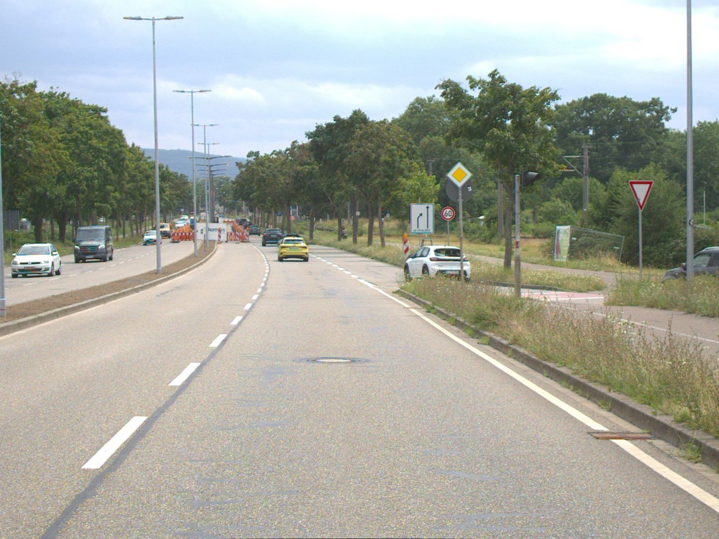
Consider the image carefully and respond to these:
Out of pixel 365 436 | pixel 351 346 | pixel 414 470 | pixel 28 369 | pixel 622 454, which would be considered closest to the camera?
pixel 414 470

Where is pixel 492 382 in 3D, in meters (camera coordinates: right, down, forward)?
(1.45, 1.23, 16.86)

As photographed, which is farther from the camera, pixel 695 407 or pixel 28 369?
pixel 28 369

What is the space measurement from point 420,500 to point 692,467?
2418mm

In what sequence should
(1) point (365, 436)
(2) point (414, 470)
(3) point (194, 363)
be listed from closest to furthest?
1. (2) point (414, 470)
2. (1) point (365, 436)
3. (3) point (194, 363)

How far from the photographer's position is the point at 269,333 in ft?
82.2

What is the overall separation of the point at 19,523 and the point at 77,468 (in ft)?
6.56

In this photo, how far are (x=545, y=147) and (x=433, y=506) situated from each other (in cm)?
5183

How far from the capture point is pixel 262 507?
8827 millimetres

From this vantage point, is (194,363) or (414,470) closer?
(414,470)

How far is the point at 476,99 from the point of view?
61190 mm

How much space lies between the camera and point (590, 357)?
1717cm

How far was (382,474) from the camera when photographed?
1018cm

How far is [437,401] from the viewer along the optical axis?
48.1 ft

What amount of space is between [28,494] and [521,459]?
355cm

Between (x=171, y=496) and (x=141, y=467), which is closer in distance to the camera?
(x=171, y=496)

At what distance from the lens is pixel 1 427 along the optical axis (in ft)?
40.8

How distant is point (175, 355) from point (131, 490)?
10.4 meters

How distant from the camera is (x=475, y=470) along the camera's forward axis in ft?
33.9

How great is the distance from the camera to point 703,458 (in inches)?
423

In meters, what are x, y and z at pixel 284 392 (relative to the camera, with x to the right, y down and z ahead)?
(-0.75, 1.23, 15.43)

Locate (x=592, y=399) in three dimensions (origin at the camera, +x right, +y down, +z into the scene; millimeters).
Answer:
(2298, 1274, 15252)

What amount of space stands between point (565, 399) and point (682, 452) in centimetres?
407
